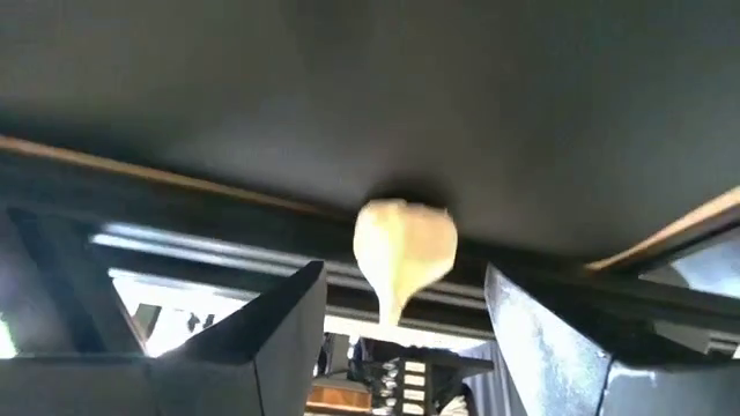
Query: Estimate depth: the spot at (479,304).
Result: 15.6 cm.
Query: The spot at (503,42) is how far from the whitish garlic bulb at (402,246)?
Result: 6.1 cm.
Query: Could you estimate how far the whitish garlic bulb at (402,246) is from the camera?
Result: 11.3 cm.
